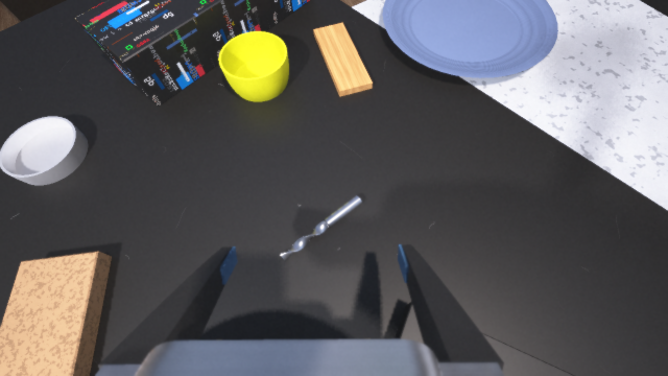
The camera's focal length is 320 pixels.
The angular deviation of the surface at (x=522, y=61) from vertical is 69 degrees.
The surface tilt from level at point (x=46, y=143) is 0 degrees.
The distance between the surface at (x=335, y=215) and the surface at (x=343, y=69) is 128 mm.
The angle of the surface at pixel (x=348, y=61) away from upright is 90 degrees.
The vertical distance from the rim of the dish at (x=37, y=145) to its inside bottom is 10 mm.
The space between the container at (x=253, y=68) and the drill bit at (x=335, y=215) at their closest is 107 mm.
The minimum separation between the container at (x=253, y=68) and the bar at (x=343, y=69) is 32 mm.
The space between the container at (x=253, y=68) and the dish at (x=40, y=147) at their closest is 114 mm.
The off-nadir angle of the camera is 27 degrees.
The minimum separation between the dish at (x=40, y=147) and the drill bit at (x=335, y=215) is 168 mm.
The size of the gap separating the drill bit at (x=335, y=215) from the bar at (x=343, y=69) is 90 mm.
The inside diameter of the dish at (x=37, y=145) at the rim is 48 mm.
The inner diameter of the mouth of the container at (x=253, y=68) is 48 mm.
